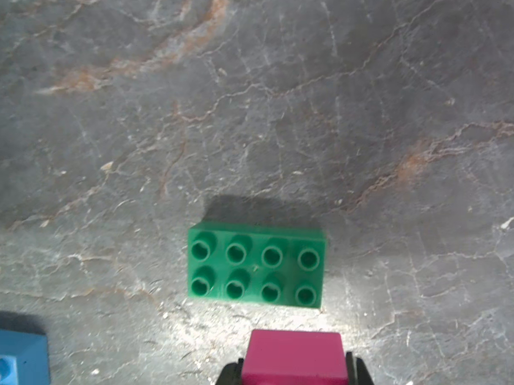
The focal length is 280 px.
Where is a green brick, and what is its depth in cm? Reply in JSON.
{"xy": [248, 264], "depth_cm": 13.0}
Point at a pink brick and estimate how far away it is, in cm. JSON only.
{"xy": [294, 369], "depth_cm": 8.4}
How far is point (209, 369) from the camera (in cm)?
16.4
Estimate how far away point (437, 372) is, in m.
0.157
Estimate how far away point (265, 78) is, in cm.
13.3
